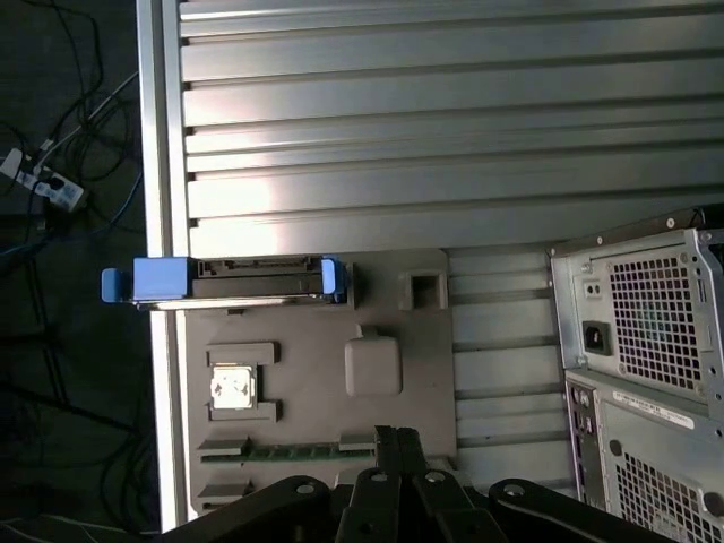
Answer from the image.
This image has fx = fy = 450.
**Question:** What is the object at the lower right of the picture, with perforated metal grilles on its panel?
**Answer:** It appears to be the metal case of a desktop computer, seen from its rear panel.

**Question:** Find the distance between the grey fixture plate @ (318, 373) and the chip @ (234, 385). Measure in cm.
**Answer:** 6.6 cm

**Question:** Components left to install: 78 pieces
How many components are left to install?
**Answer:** There are 78 pieces left to install.

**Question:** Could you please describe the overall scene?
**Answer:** A grey fixture holding several computer components rests on a slotted metal work surface, with a dark gripper reaching in from the bottom. A metal computer case stands on the right. Cables and a power strip lie in the dark area on the left.

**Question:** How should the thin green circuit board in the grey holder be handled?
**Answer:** It should be gripped gently by its edges, avoiding contact with any exposed contacts and guarding against static discharge.

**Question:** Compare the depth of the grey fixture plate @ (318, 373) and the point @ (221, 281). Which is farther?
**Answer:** The grey fixture plate

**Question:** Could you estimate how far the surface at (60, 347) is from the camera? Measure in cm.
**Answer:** 117.4 cm

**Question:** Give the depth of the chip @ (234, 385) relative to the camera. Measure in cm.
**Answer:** 35.1 cm

